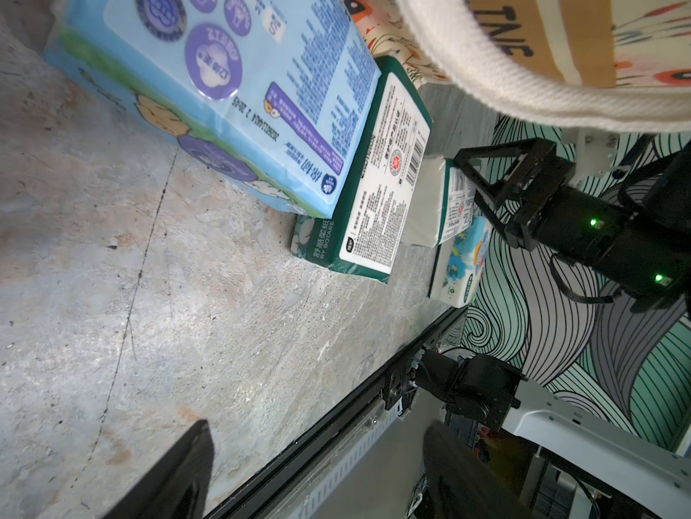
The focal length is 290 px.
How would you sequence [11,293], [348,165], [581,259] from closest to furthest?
[11,293] → [348,165] → [581,259]

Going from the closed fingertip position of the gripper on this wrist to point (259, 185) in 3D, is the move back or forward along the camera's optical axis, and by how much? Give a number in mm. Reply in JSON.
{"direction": "forward", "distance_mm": 67}

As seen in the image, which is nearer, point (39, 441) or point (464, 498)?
point (464, 498)

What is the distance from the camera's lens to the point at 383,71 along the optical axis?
7.64 inches

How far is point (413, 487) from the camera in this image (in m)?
0.72

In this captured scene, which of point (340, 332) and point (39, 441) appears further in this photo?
point (340, 332)

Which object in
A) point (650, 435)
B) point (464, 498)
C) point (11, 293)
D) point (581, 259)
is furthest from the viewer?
point (650, 435)

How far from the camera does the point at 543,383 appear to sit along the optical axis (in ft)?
2.32

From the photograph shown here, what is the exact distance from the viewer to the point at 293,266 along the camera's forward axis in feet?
0.79

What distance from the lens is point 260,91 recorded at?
0.409 ft

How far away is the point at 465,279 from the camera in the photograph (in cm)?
47.2

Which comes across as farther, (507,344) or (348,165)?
(507,344)

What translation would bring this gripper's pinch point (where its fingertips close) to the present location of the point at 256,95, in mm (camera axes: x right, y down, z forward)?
(-30, -118, 30)

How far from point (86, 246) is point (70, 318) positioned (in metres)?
0.04

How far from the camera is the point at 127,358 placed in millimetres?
153

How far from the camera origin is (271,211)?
211 mm

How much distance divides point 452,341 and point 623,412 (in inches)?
13.26

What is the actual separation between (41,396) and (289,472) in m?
0.24

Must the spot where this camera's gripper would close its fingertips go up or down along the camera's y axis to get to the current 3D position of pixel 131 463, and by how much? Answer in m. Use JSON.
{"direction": "down", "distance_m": 0.067}

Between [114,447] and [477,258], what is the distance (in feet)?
1.56

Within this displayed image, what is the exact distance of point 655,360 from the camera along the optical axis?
1.931 ft

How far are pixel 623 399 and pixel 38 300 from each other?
89.0 centimetres

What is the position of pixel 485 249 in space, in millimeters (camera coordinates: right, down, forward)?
(225, -14, 498)

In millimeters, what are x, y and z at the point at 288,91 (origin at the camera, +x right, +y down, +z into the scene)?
(-28, -74, 136)

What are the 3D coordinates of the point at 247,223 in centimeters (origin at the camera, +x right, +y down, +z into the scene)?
(-6.9, -2.3, 19.6)

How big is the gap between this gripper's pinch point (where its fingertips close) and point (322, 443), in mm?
288

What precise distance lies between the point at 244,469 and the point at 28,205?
0.24 m
